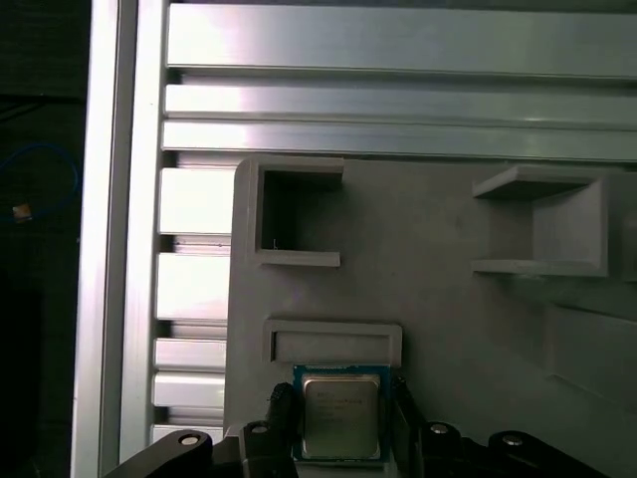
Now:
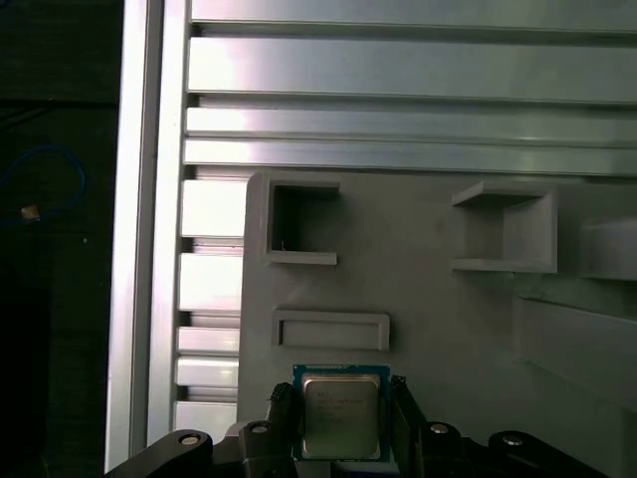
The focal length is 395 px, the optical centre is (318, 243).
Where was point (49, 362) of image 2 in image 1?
[41, 366]
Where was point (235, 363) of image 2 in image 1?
[221, 381]
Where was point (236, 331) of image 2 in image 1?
[222, 343]
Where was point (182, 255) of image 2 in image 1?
[160, 255]
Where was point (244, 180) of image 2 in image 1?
[231, 168]
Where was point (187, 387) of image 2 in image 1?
[166, 408]
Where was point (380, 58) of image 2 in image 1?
[389, 28]
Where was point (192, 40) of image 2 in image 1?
[172, 6]
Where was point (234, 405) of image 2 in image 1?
[219, 429]
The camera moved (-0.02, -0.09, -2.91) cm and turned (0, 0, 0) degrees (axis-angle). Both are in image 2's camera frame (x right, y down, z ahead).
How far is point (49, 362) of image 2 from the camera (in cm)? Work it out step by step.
In image 1: (41, 366)
Lens distortion: small
With the camera's turn undone = (41, 366) rotated by (0, 0, 0) degrees = (41, 366)
Parallax in x = 41 - 49 = -8 px, too small to triangulate
Estimated depth ≈ 105.4 cm
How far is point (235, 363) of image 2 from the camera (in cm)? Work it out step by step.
In image 1: (221, 381)
Lens distortion: small
With the camera's turn undone = (221, 381) rotated by (0, 0, 0) degrees = (221, 381)
Parallax in y = 381 - 363 = 18 px
Pixels from centre = 381 - 243 = 138 px
Depth = (focal length · move down - pixels from centre · move ahead) / parallax = (395 · (-0.09) - 138 · (-2.91)) / 18 = (-35.55 - (-401.58)) / 18 = 366.03 / 18 = 20.3 cm
